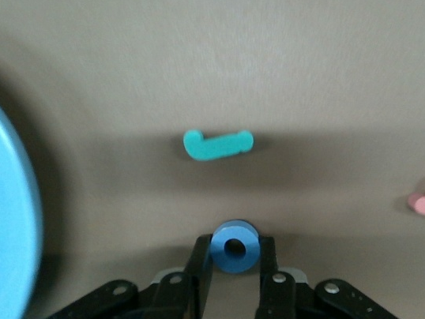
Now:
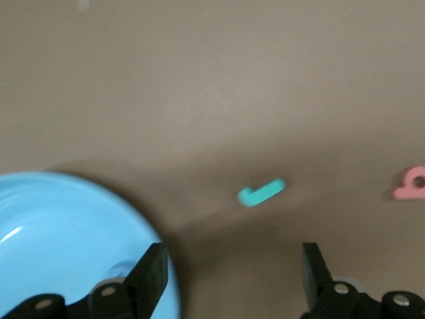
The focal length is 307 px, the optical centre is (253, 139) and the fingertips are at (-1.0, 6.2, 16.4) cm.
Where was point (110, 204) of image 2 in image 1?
out of view
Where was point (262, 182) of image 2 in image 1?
[222, 131]
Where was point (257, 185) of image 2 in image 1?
[212, 134]
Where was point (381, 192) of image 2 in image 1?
[395, 196]
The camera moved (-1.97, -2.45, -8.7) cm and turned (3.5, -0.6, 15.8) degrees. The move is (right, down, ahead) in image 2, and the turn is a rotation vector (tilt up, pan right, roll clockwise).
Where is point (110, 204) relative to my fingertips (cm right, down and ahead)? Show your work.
In image 1: out of view, so can't triangulate
Estimated depth ≈ 21.6 cm
Right of the camera = (x − centre x) × depth / focal length = (110 − 253) × 21.6 / 307 = -10.1 cm
Down from the camera = (y − centre y) × depth / focal length = (204 − 139) × 21.6 / 307 = 4.6 cm
From the fingertips = (right, down, depth) − fingertips = (-10.1, 4.6, 21.6) − (-1.0, 6.2, 16.4) = (-9.1, -1.6, 5.2) cm
Between the fingers? no
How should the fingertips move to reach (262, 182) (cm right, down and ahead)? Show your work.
In image 1: (222, 131)
Lens distortion: small
With the camera's turn undone = (222, 131) rotated by (-3.5, 0.6, -15.8) degrees = (227, 158)
Shift in x = 227 − 262 = -35 px
Pixels from centre = 227 − 253 = -26 px
Depth = (focal length × move right − pixels from centre × move ahead) / shift = (307 × (-1.97) − (-26) × (-8.7)) / (-35) = (-604.79 − 226.2) / (-35) = -830.99 / (-35) = 23.7 cm
Right of the camera = (x − centre x) × depth / focal length = (262 − 253) × 23.7 / 307 = 0.7 cm
Down from the camera = (y − centre y) × depth / focal length = (182 − 139) × 23.7 / 307 = 3.3 cm
From the fingertips = (right, down, depth) − fingertips = (0.7, 3.3, 23.7) − (-1.0, 6.2, 16.4) = (1.7, -2.9, 7.3) cm
Between the fingers? no
